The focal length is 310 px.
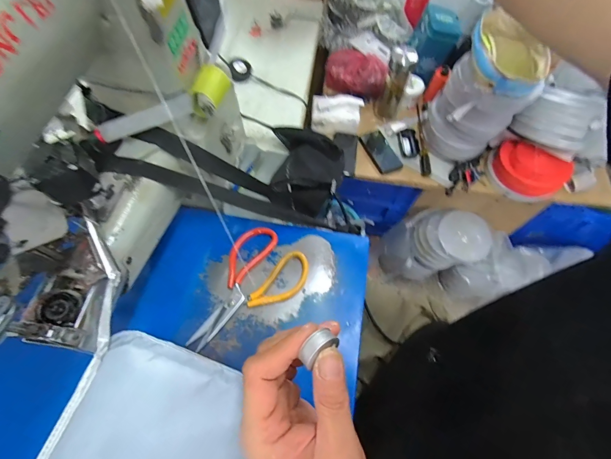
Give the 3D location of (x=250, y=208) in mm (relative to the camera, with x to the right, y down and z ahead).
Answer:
(-80, -31, 451)

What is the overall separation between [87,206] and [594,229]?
1451mm

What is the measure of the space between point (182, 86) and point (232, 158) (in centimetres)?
17.0

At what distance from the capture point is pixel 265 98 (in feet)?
2.227

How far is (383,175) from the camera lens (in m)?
0.904

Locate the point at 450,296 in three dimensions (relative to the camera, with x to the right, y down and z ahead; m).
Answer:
(0.582, 0.269, 1.240)

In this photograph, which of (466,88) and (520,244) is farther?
(520,244)

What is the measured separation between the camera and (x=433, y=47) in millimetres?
926

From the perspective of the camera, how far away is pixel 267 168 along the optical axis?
0.619 m

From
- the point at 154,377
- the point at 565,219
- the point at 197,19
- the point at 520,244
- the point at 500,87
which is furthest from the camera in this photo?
the point at 520,244

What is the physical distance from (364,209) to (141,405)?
0.952m

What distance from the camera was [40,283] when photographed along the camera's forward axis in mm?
313

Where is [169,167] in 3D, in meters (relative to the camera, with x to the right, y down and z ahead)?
(-0.178, -0.082, 0.405)

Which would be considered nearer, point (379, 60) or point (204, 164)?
point (204, 164)

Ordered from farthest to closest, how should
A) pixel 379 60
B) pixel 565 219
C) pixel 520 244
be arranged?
pixel 520 244 → pixel 565 219 → pixel 379 60

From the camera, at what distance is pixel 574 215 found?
107.5 cm

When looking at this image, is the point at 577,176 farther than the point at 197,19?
Yes

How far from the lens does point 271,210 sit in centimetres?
46.7

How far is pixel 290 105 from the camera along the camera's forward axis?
0.673 m

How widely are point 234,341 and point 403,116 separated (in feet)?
2.998

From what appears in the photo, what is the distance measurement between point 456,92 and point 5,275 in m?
0.910

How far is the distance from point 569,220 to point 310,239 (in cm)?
110.6

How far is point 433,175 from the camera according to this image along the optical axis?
91.6cm
